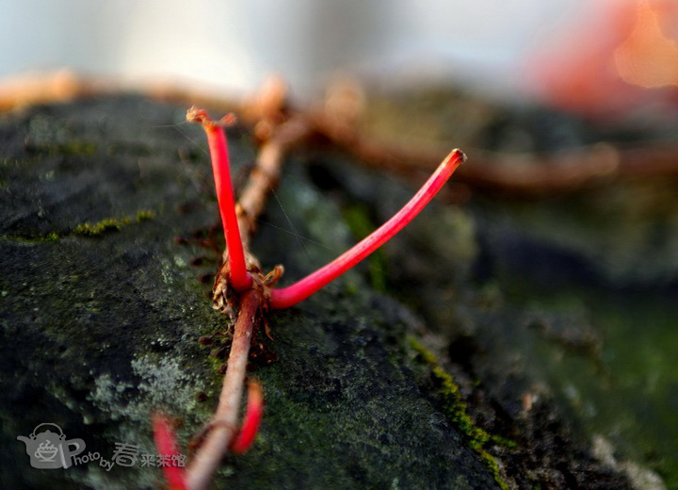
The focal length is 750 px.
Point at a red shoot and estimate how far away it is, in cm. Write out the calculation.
Location: (370, 240)
Edges: (272, 306), (464, 159)
Span in the image = sqrt((464 - 272)**2 + (306 - 159)**2) = 242 px
Actual span ~ 3.5 cm
Depth = focal length * actual span / span in the image = 750 * 3.5 / 242 = 10.8 cm
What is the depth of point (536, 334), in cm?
15.3
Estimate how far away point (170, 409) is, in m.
0.103
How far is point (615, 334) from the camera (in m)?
0.161
